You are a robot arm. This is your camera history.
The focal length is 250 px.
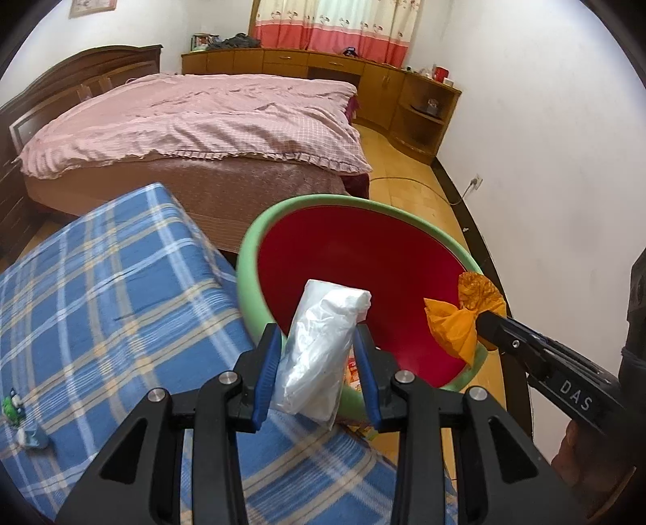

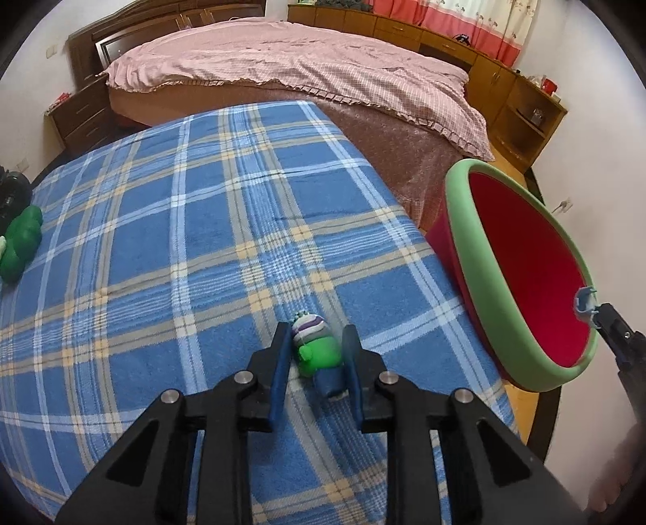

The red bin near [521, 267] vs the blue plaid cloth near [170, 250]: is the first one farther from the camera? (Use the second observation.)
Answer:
Yes
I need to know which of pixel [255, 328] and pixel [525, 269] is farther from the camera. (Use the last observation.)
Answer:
Pixel [525, 269]
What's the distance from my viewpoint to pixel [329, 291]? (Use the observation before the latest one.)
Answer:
12 centimeters
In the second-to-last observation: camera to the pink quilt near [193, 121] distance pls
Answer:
61 centimeters
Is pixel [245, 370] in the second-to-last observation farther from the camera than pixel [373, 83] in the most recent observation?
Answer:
No
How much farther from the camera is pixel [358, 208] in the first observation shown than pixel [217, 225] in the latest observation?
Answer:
13 centimeters
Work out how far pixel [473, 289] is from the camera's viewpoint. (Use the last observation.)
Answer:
14 centimeters
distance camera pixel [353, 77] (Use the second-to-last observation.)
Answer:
212 centimeters
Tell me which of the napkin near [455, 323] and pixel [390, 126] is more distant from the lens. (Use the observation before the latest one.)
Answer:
Pixel [390, 126]
